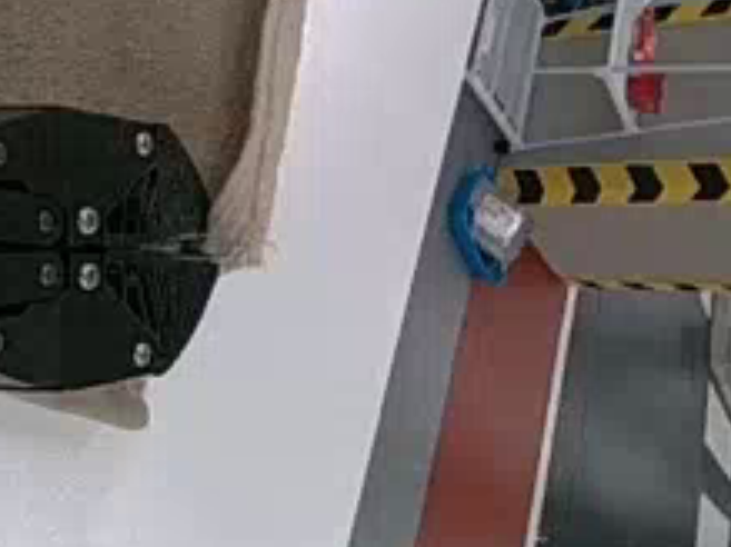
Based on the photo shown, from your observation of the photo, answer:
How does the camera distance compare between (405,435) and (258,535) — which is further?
(405,435)

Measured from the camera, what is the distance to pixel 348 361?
0.403 metres

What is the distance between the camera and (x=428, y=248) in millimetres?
2055

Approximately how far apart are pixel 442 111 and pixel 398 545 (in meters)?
1.718

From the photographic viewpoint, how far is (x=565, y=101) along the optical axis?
2325 mm

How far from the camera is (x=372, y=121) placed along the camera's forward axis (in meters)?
0.413

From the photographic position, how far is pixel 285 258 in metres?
0.361

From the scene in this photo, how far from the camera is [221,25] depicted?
11.82 inches

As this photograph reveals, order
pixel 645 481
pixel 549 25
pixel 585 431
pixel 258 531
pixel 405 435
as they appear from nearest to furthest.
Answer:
pixel 258 531 < pixel 405 435 < pixel 549 25 < pixel 585 431 < pixel 645 481

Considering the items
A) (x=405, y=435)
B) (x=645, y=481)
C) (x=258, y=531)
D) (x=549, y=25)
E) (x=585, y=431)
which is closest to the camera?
(x=258, y=531)

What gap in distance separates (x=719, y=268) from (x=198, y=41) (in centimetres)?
248.2

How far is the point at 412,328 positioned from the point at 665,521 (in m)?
3.562

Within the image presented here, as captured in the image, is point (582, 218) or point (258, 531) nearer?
point (258, 531)

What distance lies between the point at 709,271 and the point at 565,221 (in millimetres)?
565

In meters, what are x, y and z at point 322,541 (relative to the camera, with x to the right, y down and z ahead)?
(-0.021, 0.140, 0.390)

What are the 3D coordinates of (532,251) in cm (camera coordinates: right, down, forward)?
(63.7, -8.3, 270.5)

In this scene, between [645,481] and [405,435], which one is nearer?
[405,435]

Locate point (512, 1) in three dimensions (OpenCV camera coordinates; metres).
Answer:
(0.477, -0.885, 2.279)

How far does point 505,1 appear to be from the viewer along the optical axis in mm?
2230

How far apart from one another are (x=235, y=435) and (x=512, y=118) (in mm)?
2112

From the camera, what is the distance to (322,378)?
1.268ft

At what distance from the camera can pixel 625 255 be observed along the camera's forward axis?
251.1 cm

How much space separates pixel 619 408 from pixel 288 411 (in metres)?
3.697
